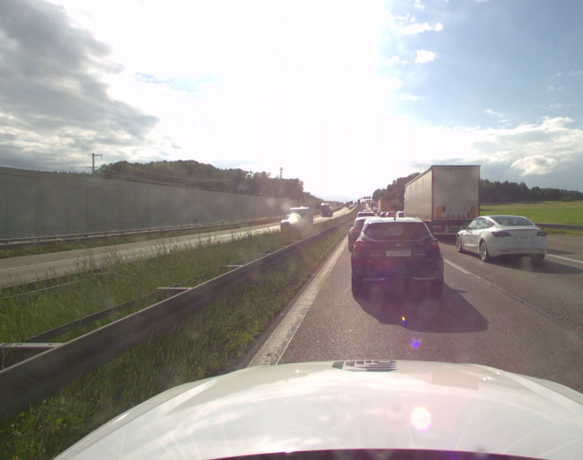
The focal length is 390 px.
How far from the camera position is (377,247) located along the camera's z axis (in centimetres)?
707

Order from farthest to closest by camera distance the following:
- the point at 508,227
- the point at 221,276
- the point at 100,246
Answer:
the point at 100,246 → the point at 508,227 → the point at 221,276

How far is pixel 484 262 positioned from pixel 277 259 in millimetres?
6364

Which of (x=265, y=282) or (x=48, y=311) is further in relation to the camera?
(x=265, y=282)

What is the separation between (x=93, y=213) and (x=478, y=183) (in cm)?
3425

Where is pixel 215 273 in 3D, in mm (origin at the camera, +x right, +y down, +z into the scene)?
(-1033, 614, 5992)

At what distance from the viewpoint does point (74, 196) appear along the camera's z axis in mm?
37418

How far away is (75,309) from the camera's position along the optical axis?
429 cm

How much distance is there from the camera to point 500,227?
35.5ft

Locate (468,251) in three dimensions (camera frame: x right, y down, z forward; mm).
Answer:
(6929, 842, 14342)

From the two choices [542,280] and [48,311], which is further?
[542,280]

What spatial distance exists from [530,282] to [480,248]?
164 inches

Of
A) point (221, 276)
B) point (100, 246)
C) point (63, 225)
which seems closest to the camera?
point (221, 276)

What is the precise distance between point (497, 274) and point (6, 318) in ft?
29.0

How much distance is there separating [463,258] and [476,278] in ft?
13.8

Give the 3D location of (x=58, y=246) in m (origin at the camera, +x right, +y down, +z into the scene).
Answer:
(-13.78, 0.92, 26.94)

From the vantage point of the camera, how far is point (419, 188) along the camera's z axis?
2472cm

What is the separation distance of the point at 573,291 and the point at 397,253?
3.41 metres

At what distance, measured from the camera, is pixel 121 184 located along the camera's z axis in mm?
43830

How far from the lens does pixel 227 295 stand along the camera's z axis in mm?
5950

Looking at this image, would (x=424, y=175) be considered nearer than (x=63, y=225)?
Yes

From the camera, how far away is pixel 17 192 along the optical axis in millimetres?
31900

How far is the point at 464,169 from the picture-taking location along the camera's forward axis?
19.4 meters
